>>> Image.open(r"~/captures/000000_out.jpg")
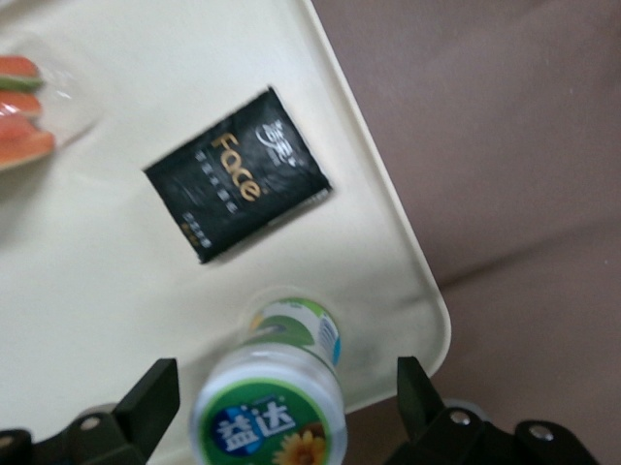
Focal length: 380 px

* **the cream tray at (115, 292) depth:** 8.3 inches
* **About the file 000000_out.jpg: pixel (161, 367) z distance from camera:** 5.0 inches
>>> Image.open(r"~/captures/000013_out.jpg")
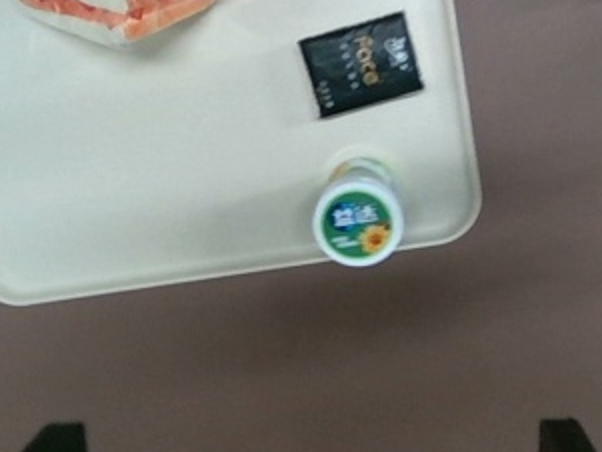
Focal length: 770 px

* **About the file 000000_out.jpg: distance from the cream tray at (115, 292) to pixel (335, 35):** 7.2 inches
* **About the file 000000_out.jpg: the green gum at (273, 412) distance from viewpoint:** 4.8 inches
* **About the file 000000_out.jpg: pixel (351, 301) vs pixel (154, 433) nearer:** pixel (154, 433)
